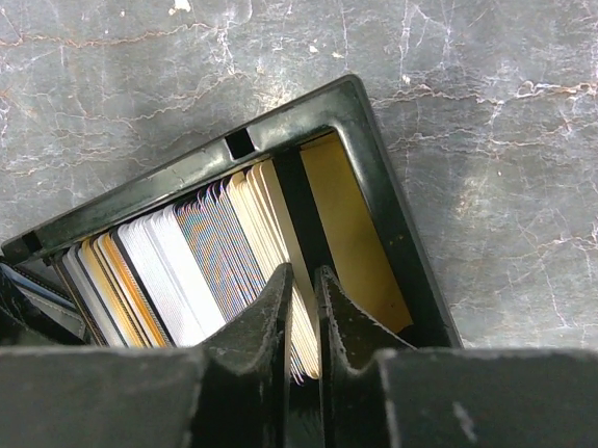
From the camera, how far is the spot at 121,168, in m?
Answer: 0.219 metres
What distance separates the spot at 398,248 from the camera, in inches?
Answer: 4.7 inches
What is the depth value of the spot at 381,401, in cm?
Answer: 3.4 centimetres
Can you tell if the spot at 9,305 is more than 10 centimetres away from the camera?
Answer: yes
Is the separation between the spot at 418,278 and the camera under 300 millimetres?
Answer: yes
